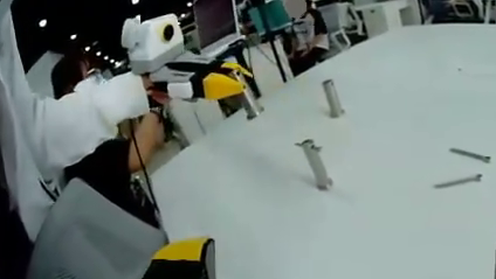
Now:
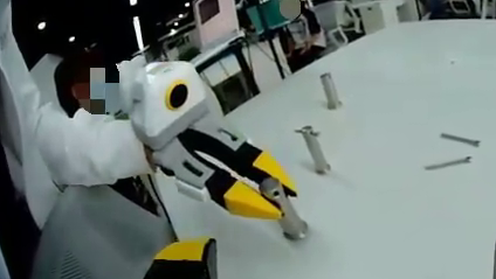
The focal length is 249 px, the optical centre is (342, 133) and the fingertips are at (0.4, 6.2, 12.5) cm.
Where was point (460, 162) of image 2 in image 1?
[470, 181]
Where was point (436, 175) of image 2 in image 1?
[445, 193]
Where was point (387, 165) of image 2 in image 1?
[393, 180]
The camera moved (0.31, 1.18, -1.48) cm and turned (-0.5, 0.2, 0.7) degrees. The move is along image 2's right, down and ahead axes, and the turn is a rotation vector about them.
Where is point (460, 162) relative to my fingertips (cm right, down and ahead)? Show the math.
Same point in image 1: (470, 181)
Lens distortion: too large to triangulate
Estimated depth ≈ 24.9 cm
Right of the camera ≈ 12.8 cm
Down from the camera ≈ 3.2 cm
From the fingertips = (right, down, depth) − fingertips = (12.8, 3.2, 24.9) − (0.4, 6.2, 12.5) = (12.4, -3.0, 12.4) cm
Between the fingers? no
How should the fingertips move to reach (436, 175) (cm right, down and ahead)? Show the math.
Same point in image 1: (445, 193)
Lens distortion: too large to triangulate
Estimated depth ≈ 24.5 cm
Right of the camera ≈ 9.8 cm
Down from the camera ≈ 4.4 cm
From the fingertips = (right, down, depth) − fingertips = (9.8, 4.4, 24.5) − (0.4, 6.2, 12.5) = (9.4, -1.8, 12.0) cm
Between the fingers? no
